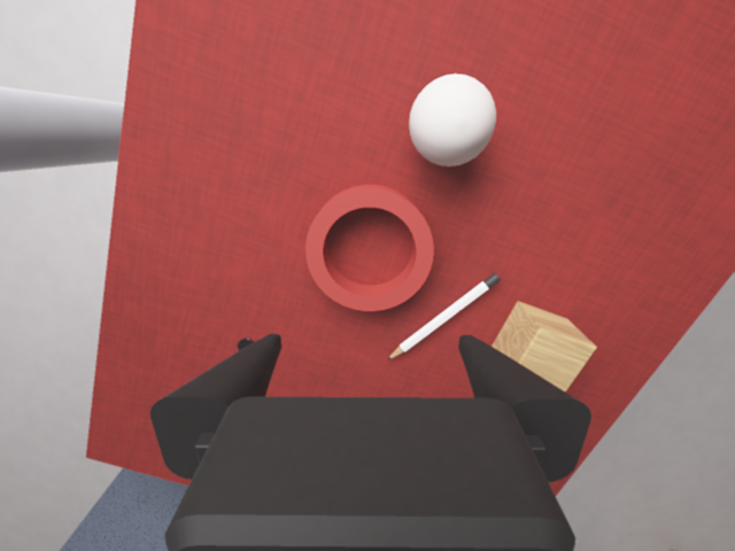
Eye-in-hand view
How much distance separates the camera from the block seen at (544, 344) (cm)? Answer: Approx. 28.8 centimeters
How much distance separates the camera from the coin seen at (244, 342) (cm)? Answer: Approx. 35.1 centimeters
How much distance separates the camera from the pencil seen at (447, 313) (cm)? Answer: Approx. 32.8 centimeters
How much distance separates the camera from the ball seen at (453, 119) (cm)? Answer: Approx. 22.4 centimeters
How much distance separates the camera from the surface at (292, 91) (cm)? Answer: Approx. 27.3 centimeters
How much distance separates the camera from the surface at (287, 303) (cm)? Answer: Approx. 33.7 centimeters
